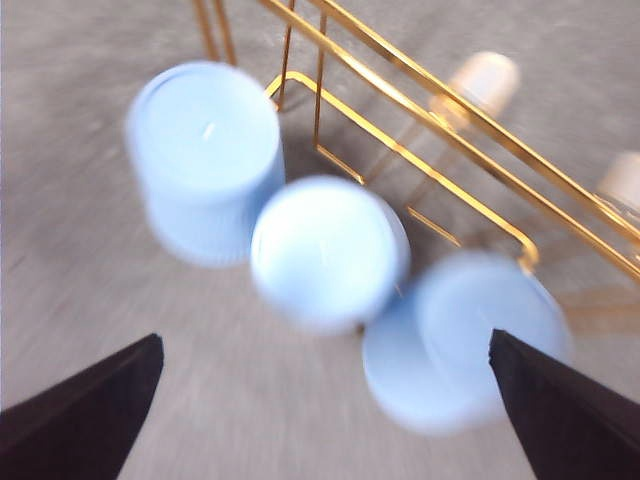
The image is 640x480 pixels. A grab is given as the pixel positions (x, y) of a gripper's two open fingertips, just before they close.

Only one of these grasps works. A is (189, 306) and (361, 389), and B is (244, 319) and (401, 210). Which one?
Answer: B

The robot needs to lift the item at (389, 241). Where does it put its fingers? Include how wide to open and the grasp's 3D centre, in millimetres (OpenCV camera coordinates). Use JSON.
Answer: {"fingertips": [[241, 215], [405, 301]], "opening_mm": 83, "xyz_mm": [-2, 9, 201]}

